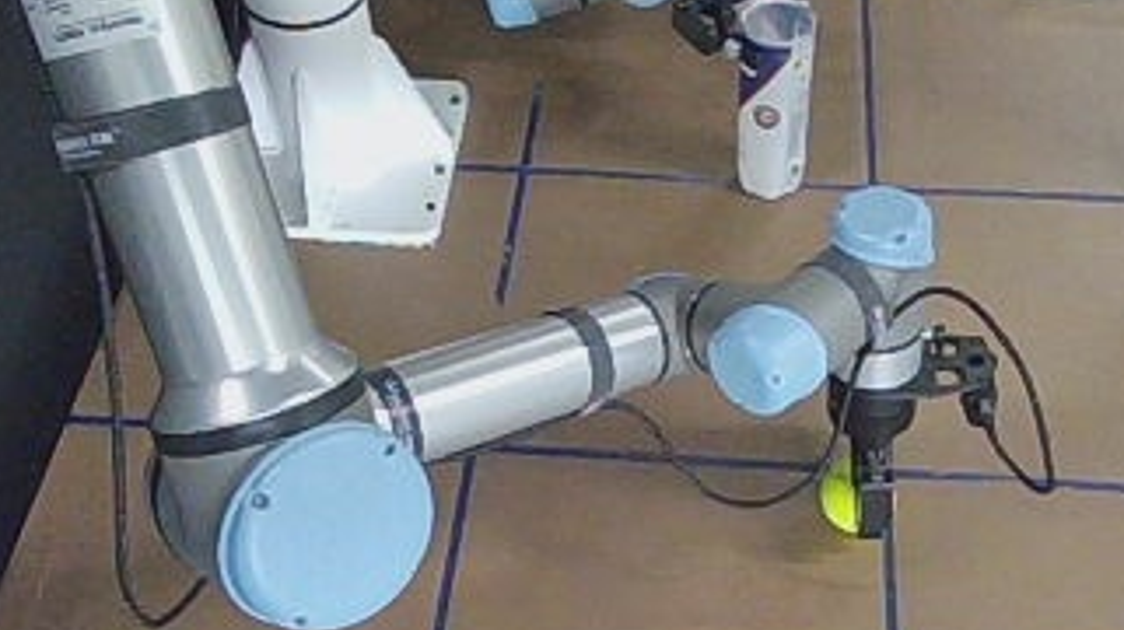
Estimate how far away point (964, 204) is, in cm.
145.1
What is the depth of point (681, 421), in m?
1.271
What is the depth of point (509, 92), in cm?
156.8
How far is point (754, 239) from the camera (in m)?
1.414
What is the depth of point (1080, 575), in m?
1.179
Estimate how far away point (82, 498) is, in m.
1.205
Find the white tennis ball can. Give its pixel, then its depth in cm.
(775, 29), 133.2 cm
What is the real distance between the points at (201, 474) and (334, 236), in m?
0.800
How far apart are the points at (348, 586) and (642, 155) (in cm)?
94.2
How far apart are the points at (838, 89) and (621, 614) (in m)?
0.771
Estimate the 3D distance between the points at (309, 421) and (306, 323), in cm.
5.5
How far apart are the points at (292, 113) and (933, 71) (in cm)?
77.1
